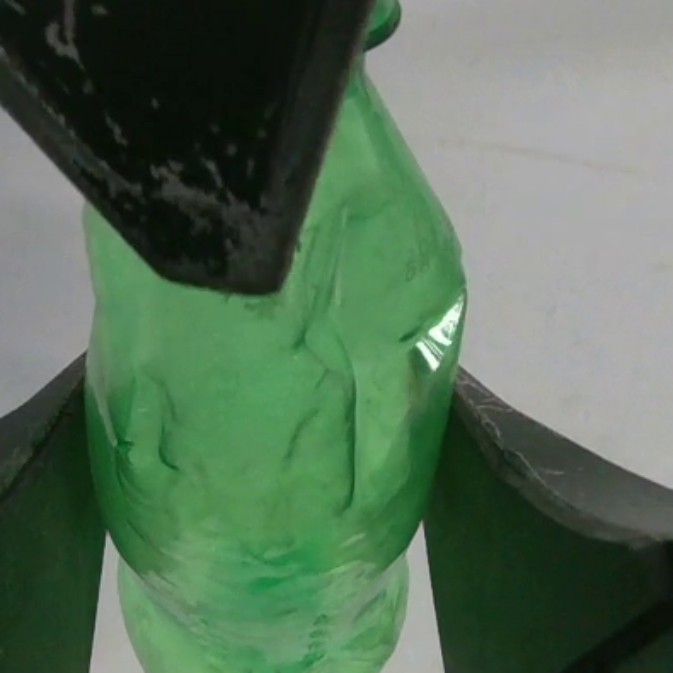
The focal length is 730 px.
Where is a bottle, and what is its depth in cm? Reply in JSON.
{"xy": [268, 401], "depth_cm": 8.0}
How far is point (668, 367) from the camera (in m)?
0.270
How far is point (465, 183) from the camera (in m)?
0.319
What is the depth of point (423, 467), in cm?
10.3
